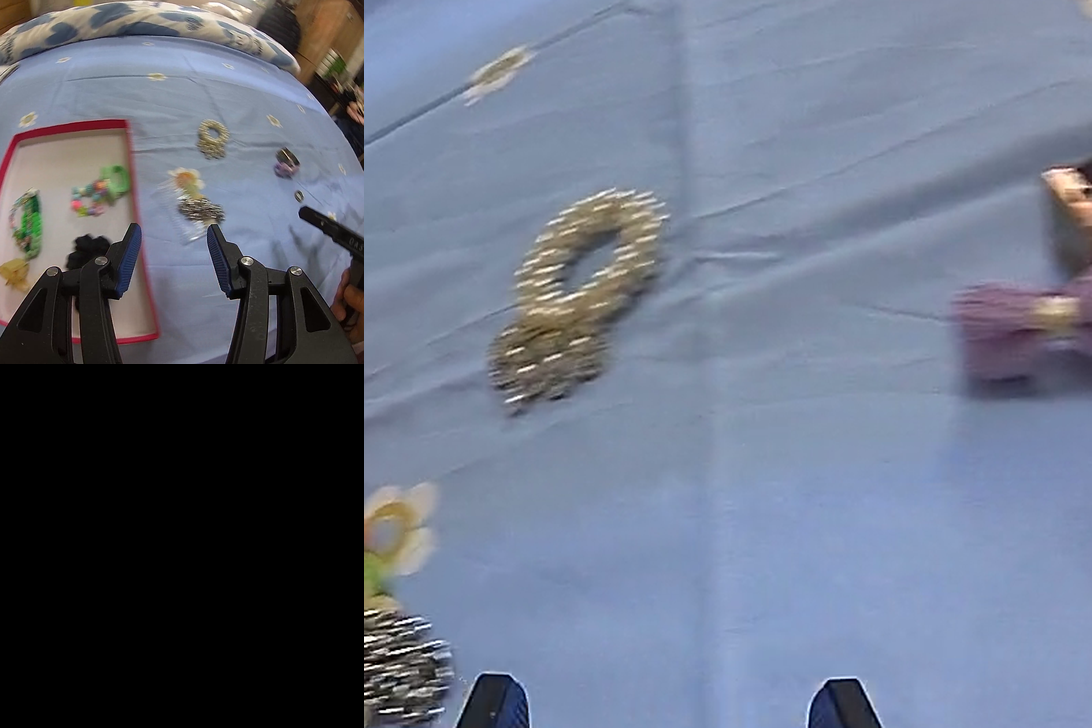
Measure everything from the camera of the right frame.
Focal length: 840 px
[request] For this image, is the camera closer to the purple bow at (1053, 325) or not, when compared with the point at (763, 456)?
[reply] Yes.
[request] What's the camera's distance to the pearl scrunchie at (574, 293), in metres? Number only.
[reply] 0.279
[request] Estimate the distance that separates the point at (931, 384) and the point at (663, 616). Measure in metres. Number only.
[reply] 0.088
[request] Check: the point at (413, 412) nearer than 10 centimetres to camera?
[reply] No.
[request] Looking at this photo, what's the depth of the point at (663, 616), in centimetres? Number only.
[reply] 19.4
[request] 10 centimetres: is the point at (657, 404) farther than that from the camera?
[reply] Yes.
